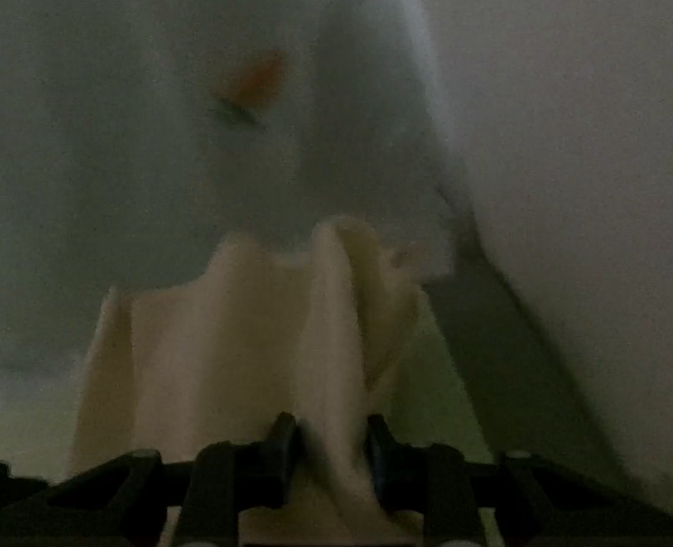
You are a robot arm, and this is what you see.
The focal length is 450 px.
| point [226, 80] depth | 28.8 cm |
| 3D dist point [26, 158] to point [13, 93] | 5.2 cm |
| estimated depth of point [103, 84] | 26.5 cm |
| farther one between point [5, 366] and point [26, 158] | Point [5, 366] |
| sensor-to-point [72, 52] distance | 24.7 cm |
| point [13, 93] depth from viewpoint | 24.6 cm |
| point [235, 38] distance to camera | 27.4 cm |
